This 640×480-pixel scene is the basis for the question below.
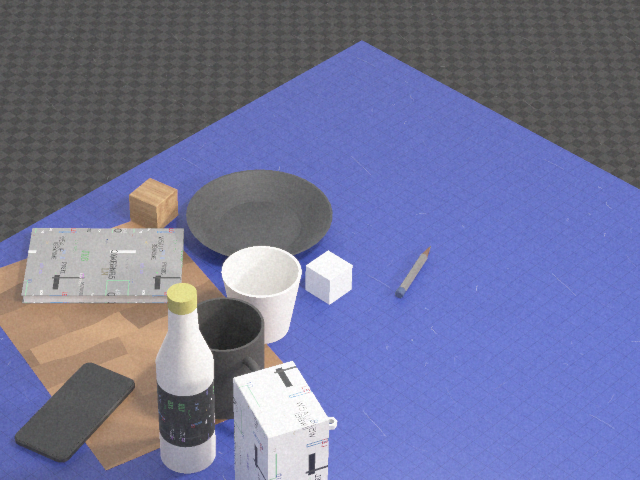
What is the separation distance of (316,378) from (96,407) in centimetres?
25.2

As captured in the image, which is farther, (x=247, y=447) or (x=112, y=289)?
(x=112, y=289)

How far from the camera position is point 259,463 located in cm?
185.4

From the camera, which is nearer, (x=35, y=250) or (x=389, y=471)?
(x=389, y=471)

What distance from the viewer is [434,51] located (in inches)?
158.99

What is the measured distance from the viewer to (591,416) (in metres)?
2.069

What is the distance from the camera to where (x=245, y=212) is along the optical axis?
2337 mm

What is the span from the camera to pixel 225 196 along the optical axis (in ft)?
7.708

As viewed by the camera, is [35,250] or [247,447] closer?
[247,447]

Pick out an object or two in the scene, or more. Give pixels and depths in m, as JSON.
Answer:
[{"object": "book", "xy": [103, 265], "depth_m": 2.237}, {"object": "cube", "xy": [153, 204], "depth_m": 2.282}]

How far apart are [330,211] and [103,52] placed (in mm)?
1811

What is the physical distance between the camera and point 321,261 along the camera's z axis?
220.9 cm

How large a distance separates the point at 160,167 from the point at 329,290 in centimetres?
34.7

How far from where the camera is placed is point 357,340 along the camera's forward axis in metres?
2.160

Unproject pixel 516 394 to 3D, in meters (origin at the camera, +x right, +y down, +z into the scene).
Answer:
(0.223, 0.175, 2.094)

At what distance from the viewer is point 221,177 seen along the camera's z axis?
2.358 metres

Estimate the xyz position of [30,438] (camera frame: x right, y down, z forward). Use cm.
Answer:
(-31.5, 21.6, 201.5)

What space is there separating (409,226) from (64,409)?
52.5 centimetres
